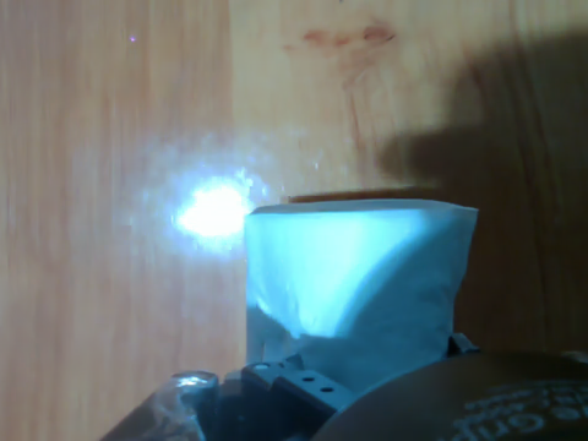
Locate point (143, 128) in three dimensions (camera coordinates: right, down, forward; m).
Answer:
(-0.086, -0.053, 0.316)

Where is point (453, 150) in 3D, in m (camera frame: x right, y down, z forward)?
(0.089, -0.039, 0.317)

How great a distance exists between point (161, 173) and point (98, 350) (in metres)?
0.111

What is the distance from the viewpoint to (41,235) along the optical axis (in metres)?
0.319

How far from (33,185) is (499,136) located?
0.876ft

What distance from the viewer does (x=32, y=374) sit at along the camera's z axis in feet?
1.055

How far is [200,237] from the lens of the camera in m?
0.319

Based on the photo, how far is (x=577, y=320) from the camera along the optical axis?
0.321 metres

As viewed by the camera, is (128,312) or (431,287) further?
(128,312)

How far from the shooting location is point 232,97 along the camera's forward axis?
1.034ft

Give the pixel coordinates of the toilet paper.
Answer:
(355, 282)

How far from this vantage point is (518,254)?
0.320 metres

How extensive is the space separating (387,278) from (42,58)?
0.246 m

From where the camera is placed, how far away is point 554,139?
0.317 metres

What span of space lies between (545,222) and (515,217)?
0.017 metres

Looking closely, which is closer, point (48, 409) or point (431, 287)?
point (431, 287)

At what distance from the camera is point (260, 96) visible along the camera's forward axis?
315 mm
